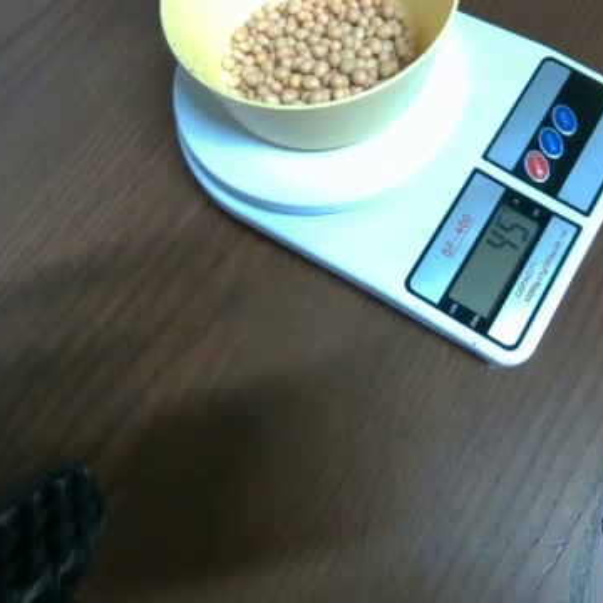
Q1. In this photo, with respect to the pale yellow bowl seen at (334,124), does the display appear left or right?
A1. right

Q2. Against the pale yellow bowl seen at (334,124), is the scale seen at (449,211) positioned right or left in this shot?
A2. right

Q3. Is the display wider than 30mm across?
A3. no

